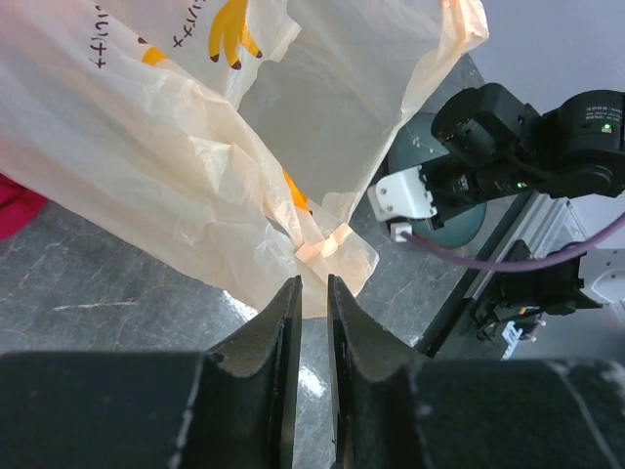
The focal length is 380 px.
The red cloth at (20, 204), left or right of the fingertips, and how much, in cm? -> left by 25.0
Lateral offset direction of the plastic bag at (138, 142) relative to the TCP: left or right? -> left
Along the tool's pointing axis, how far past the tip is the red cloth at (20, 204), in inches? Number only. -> 5.7
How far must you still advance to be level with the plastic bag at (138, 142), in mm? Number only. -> 127
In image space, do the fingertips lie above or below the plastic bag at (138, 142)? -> below
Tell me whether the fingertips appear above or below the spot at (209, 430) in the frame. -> above
